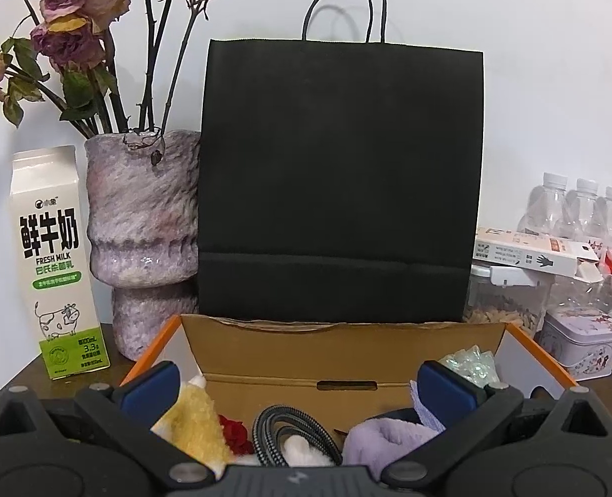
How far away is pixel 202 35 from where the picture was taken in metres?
0.39

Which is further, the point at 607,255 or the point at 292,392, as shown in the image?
the point at 607,255

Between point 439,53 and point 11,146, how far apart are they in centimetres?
58.1

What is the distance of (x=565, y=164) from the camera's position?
40.9 centimetres

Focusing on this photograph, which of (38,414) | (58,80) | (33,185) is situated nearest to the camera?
(38,414)

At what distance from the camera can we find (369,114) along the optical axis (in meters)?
0.30

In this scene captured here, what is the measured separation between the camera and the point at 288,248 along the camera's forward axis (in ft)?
1.09

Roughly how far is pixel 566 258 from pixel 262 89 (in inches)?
12.75

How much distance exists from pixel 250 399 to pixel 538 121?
476 mm

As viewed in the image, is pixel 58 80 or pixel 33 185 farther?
pixel 58 80

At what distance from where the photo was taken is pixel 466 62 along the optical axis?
278 mm

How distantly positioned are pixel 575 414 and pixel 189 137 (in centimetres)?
34.6

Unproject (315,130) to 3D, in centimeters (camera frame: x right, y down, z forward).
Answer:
(0.9, -10.2, 31.1)

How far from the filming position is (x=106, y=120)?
303mm

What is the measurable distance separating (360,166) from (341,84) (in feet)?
0.24

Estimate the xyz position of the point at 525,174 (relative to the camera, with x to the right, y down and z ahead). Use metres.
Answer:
(0.284, -0.100, 0.417)

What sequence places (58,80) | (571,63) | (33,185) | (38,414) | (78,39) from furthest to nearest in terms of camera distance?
(571,63) > (58,80) > (33,185) > (78,39) > (38,414)

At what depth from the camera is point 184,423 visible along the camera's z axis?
18.0 centimetres

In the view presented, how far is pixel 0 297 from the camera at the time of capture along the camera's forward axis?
1.577 ft

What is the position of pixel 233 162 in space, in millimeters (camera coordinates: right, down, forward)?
(-63, -76, 318)

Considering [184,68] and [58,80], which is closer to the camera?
[58,80]

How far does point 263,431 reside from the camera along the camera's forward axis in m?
0.19

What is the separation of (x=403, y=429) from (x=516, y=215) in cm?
36.7
